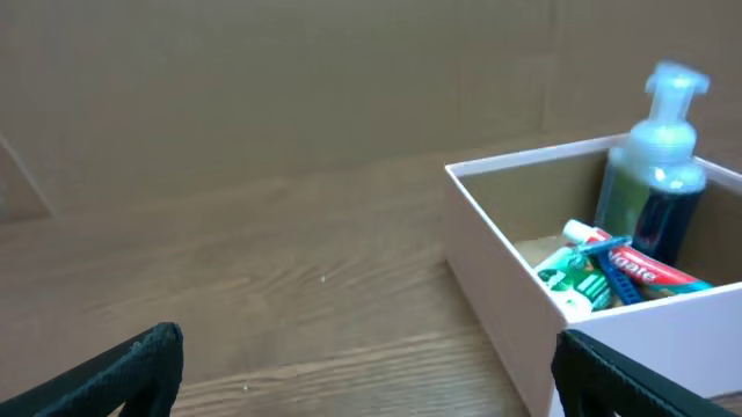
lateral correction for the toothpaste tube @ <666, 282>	right
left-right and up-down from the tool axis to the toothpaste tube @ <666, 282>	21.8 centimetres to the right / 9.7 centimetres down
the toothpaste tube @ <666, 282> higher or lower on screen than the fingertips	higher
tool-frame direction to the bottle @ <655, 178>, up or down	down
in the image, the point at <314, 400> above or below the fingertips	below
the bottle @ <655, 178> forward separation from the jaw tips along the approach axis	18.9 centimetres
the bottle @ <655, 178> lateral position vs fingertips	21.2 centimetres to the right
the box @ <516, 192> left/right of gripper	right
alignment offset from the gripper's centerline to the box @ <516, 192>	13.5 centimetres to the right / 6.9 centimetres down
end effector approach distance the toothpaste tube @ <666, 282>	15.4 centimetres
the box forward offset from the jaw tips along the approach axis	25.3 centimetres
